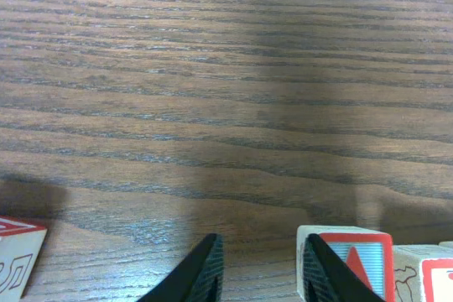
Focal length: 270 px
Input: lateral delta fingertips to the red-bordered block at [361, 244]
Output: right: 3.8 centimetres
